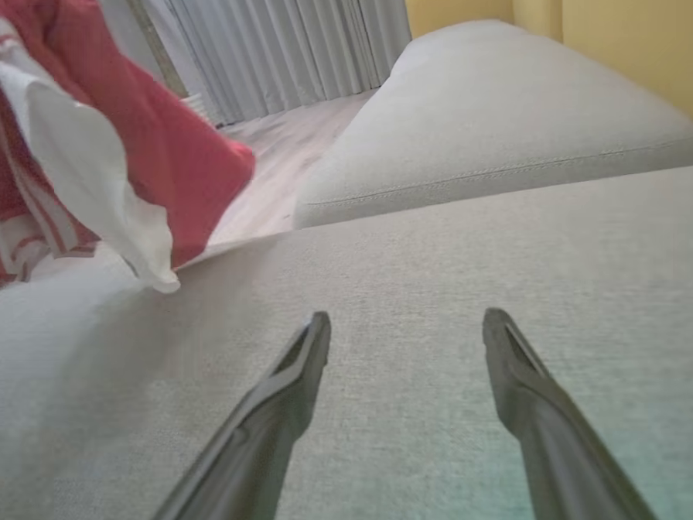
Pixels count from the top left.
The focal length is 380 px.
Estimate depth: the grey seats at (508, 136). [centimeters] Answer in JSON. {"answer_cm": 47.4}
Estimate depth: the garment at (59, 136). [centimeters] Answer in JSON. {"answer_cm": 19.7}
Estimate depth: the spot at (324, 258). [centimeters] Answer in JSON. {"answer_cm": 28.7}
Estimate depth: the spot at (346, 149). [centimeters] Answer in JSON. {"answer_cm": 62.4}
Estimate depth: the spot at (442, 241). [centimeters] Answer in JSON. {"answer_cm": 25.8}
